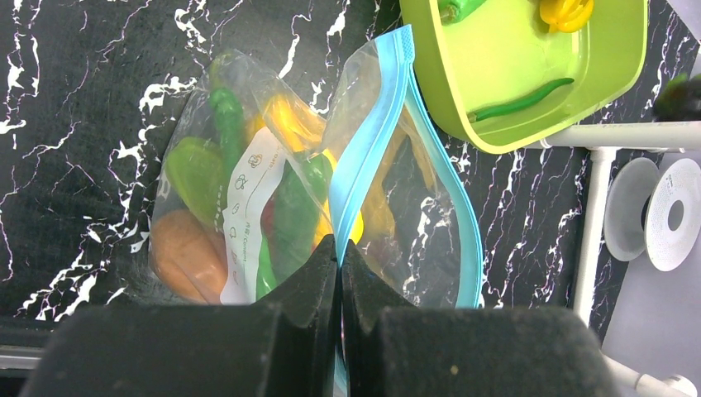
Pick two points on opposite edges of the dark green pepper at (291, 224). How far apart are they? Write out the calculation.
Physical size ≈ 6.7 cm
Endpoints: (277, 277), (311, 158)
Size in pixels = sqrt((311 - 277)^2 + (277 - 158)^2) = 124 px
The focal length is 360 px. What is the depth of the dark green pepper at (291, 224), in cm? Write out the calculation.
Depth = focal length * physical size / size in pixels = 360 * 6.7 / 124 = 19.5 cm
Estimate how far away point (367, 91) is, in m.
0.161
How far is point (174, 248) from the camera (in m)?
0.288
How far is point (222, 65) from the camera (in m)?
0.322
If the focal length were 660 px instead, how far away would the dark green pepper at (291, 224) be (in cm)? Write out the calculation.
Depth = focal length * physical size / size in pixels = 660 * 6.7 / 124 = 35.7 cm
